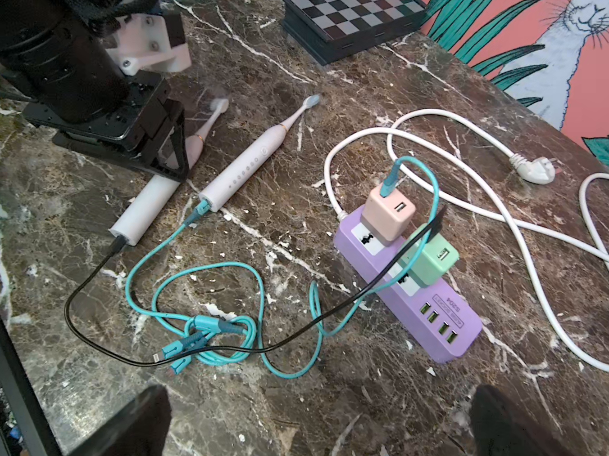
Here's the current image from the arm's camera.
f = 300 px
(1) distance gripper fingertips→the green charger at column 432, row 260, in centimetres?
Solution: 18.6 centimetres away.
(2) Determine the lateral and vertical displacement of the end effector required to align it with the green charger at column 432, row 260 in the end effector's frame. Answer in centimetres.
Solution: Move 9.4 centimetres to the right and 4.9 centimetres down.
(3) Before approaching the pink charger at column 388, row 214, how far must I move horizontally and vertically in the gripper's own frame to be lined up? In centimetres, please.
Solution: In the tool frame, pointing the fingers straight at the pink charger at column 388, row 214 calls for a shift of 6.0 centimetres to the right and 2.2 centimetres down.
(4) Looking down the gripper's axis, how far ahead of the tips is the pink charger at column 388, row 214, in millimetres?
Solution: That'd be 182 millimetres.
